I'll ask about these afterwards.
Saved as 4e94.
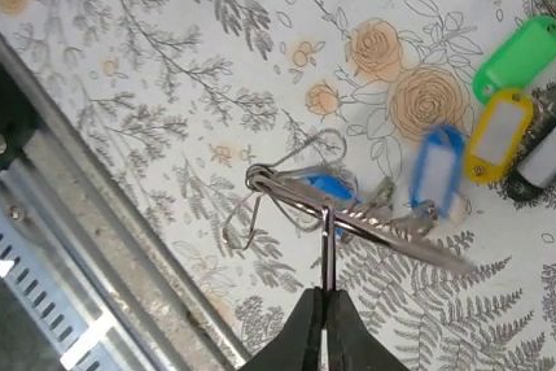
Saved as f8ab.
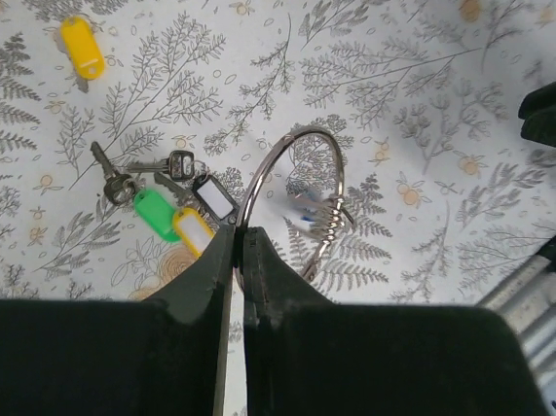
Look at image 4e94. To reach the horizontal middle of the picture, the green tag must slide left.
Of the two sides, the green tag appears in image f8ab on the left.
